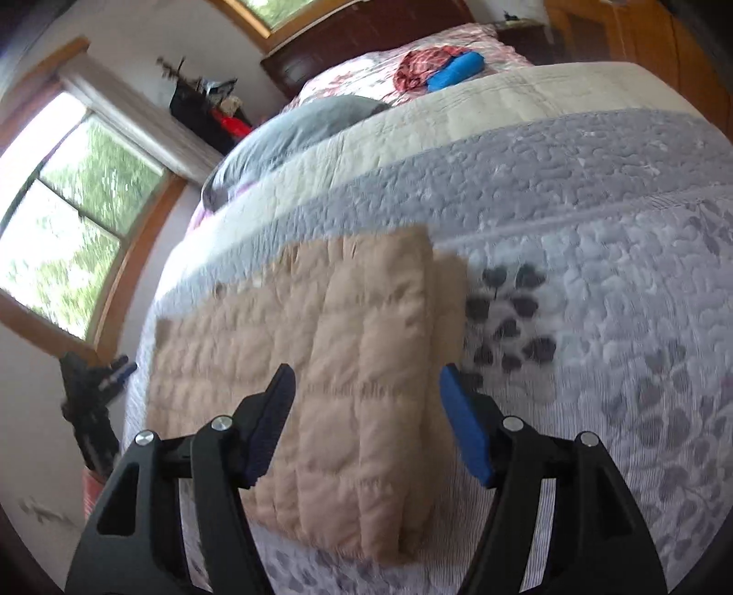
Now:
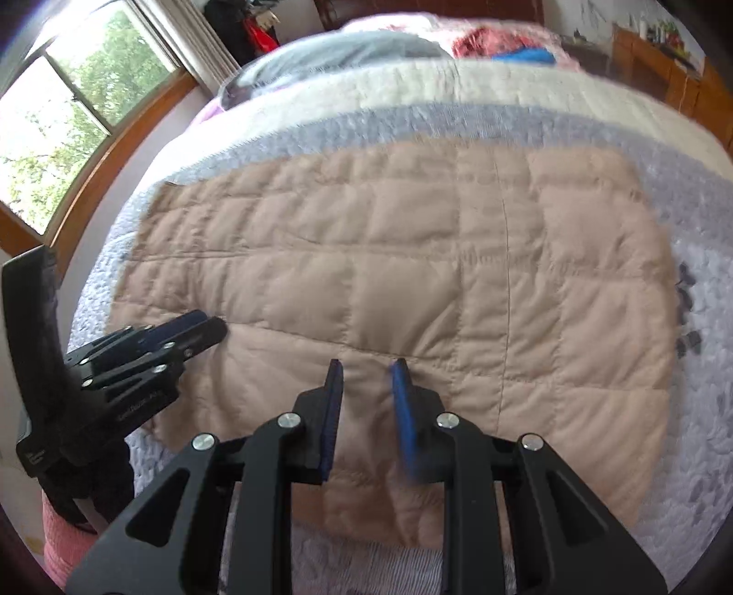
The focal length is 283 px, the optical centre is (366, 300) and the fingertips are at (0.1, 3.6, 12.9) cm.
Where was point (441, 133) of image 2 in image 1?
[311, 230]
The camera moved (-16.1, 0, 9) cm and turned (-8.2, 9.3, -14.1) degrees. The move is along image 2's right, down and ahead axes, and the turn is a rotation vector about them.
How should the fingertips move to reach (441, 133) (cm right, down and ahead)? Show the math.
Same point in image 1: (311, 230)
Lens distortion: too large to triangulate
Depth by eye ≈ 22.1 cm
Right of the camera ≈ 6.9 cm
Down from the camera ≈ -15.4 cm
Offset = (right, down, depth) − fingertips = (6.9, -15.4, 22.1) − (0.1, 3.6, 12.9) = (6.8, -19.0, 9.2) cm
Between the fingers? no
